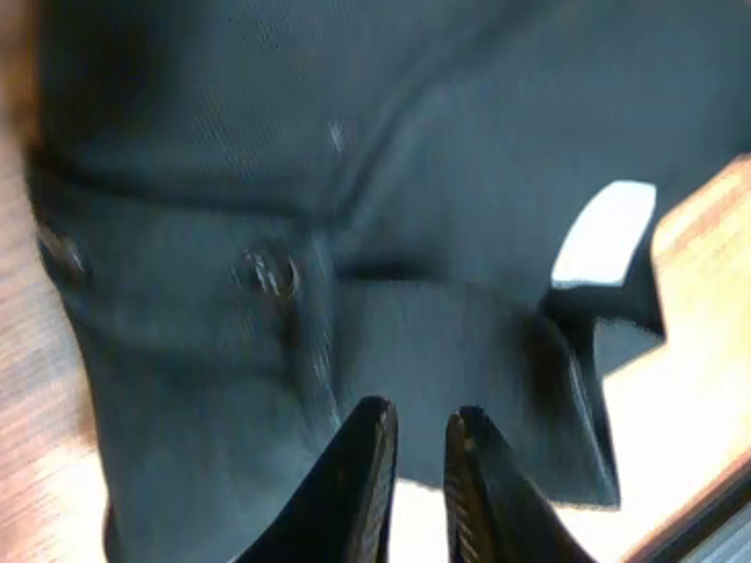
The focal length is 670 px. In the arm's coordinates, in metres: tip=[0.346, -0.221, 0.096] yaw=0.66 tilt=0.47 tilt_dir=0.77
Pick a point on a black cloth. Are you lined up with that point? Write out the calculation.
Black cloth: pixel (341, 89)
Going straight down, the gripper lands at: (246, 176)
Gap right in the picture ≈ 0.029 m
Gap up in the picture ≈ 0.021 m
Picture right, in the arm's axes = (cos(yaw), sin(yaw)) = (cos(0.66), sin(0.66)) = (0.790, 0.613)
Picture up, in the arm's axes = (-sin(yaw), cos(yaw)) = (-0.613, 0.790)
Move = gap right × picture right + gap up × picture up = 0.029 × (0.790, 0.613) + 0.021 × (-0.613, 0.790) = (0.010, 0.034) m
Goal = tip + move = (0.346, -0.221) + (0.010, 0.034) = (0.356, -0.187) m
Distance to move = √(0.010² + 0.034²) = 0.035 m
Lined up (within 0.02 m)? 0.035 ≥ 0.02, so no
